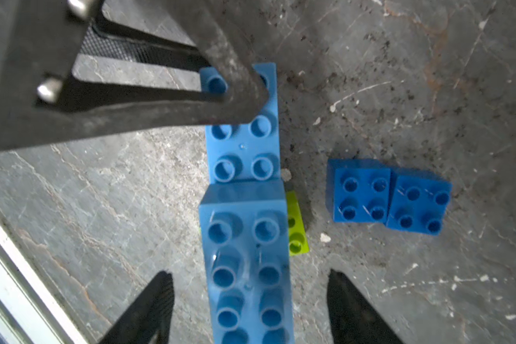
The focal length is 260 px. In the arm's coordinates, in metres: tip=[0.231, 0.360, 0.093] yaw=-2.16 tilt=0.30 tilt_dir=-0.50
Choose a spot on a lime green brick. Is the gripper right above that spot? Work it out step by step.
Lime green brick: at (297, 234)
Where the gripper would land: (256, 283)
Gap right in the picture ≈ 0.023 m
Gap up in the picture ≈ -0.017 m, ignoring height (the point only appears above the landing spot because of the viewpoint)
Picture right, in the arm's axes = (cos(yaw), sin(yaw)) = (cos(-2.16), sin(-2.16)) = (-0.556, -0.831)
Picture up, in the arm's axes = (-sin(yaw), cos(yaw)) = (0.831, -0.556)
Move = gap right · picture right + gap up · picture up = 0.023 · (-0.556, -0.831) + (-0.017) · (0.831, -0.556) = (-0.027, -0.010) m
New position = tip + move = (0.231, 0.360) + (-0.027, -0.010) = (0.204, 0.350) m
Distance to move = √((-0.027)² + (-0.010)²) = 0.029 m
Lined up (within 0.02 m)? 0.029 ≥ 0.02, so no
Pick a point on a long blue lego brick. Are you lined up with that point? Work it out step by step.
Long blue lego brick: at (242, 208)
Where the gripper would land: (256, 283)
Gap right in the picture ≈ -0.005 m
Gap up in the picture ≈ 0.027 m
Picture right, in the arm's axes = (cos(yaw), sin(yaw)) = (cos(-2.16), sin(-2.16)) = (-0.556, -0.831)
Picture up, in the arm's axes = (-sin(yaw), cos(yaw)) = (0.831, -0.556)
Move = gap right · picture right + gap up · picture up = -0.005 · (-0.556, -0.831) + 0.027 · (0.831, -0.556) = (0.025, -0.011) m
New position = tip + move = (0.231, 0.360) + (0.025, -0.011) = (0.256, 0.349) m
Distance to move = √(0.025² + (-0.011)²) = 0.027 m
Lined up (within 0.02 m)? 0.027 ≥ 0.02, so no
